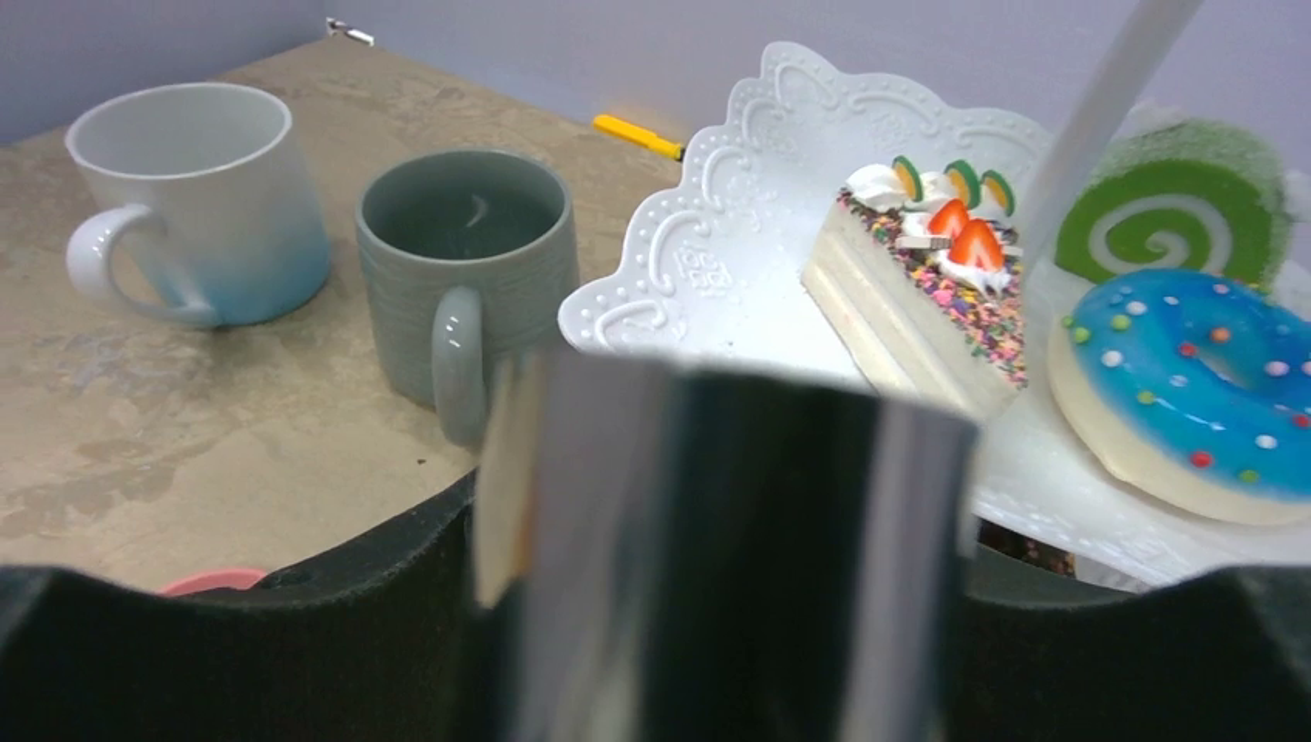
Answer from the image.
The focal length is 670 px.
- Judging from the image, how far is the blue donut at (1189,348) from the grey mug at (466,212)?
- Around 293 mm
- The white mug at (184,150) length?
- Around 119 mm
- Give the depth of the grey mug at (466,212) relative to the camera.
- Around 331 mm
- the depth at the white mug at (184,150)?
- Around 332 mm
